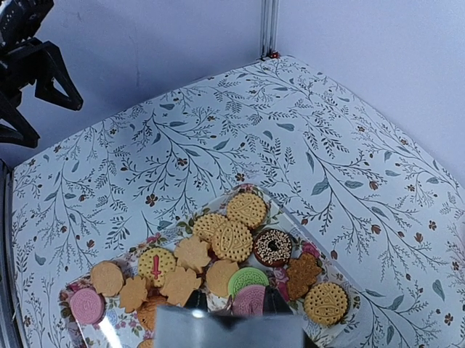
**Question:** need the TCP aimed at the pink cookie at (86, 302), camera frame up or down?
**Answer:** down

**Question:** How far left or right of the fingertips is the pink cookie at (86, 302), in centimeters? No need to be exact. Don't use digits.
**Answer:** seventeen centimetres to the left

**Question:** The flowered tray at (120, 329) is on the left or the right of the end effector?
**Answer:** left

**Question:** Need the vertical delta between the gripper's pointing axis and the flowered tray at (120, 329) in tool coordinates. (Unit: centimeters) No need to be exact. Don't use digits.
**Answer:** sixteen centimetres down

**Question:** how far forward along the tool axis is the flowered tray at (120, 329) relative to the finger tips
(Unit: centimeters) No need to be exact. Don't use digits.
**Answer:** six centimetres

**Question:** How far is the pink cookie at (86, 302) beyond where the jaws currently end, along the gripper axis, in centimeters? No need to be exact. Don't use digits.
**Answer:** eight centimetres

